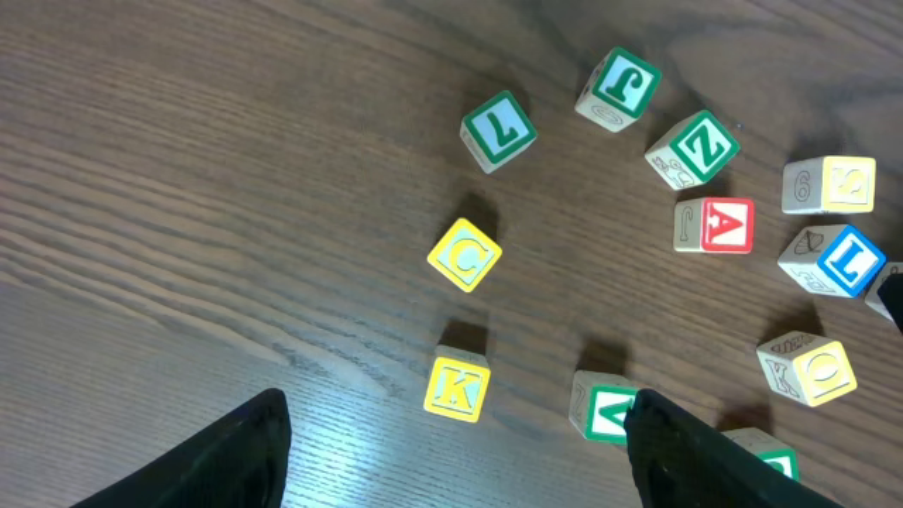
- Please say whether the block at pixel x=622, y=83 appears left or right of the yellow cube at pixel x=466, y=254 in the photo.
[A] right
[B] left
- A
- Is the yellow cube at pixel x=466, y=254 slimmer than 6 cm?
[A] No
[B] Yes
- B
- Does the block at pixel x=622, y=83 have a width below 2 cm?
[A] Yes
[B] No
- B
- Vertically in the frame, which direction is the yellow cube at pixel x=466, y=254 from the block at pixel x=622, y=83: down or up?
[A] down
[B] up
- A
